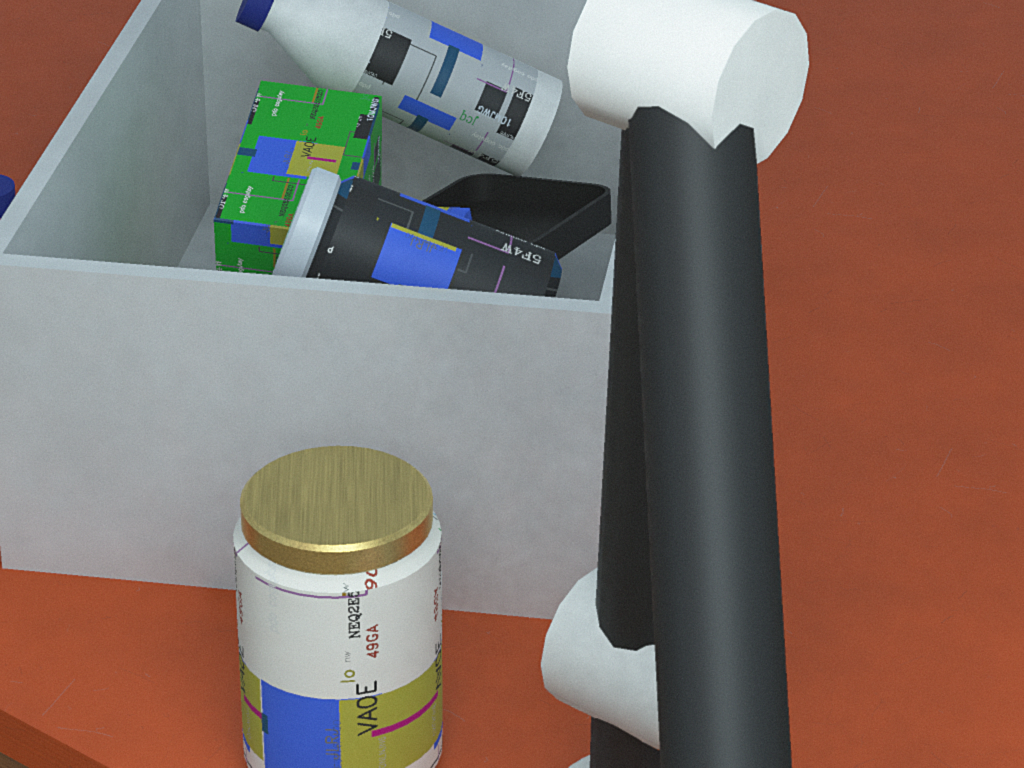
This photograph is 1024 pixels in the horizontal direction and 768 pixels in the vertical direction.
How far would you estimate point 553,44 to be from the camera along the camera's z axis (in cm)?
170.3

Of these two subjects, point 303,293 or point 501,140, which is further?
point 501,140

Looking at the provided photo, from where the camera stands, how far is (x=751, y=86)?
1.07 metres

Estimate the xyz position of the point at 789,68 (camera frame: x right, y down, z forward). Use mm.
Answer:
(101, -115, 1087)

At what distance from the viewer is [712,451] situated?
104.4cm

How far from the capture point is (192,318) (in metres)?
1.37

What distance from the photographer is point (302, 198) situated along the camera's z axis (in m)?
1.41

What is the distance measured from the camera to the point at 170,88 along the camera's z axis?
65.78 inches

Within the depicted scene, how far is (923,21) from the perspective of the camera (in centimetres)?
203.6

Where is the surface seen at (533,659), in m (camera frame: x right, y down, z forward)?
(0.010, 0.129, 1.400)

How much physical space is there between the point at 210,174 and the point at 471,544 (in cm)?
44.8

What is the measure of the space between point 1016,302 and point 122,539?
1.816 feet

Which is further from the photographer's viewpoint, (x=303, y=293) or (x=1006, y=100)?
(x=1006, y=100)

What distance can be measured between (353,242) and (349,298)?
0.199ft

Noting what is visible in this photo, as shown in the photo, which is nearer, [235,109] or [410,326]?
[410,326]

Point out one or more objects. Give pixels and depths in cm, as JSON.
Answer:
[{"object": "jar", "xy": [339, 612], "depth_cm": 124.3}]

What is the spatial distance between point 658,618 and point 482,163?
0.73 m

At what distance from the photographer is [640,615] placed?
118.5 centimetres
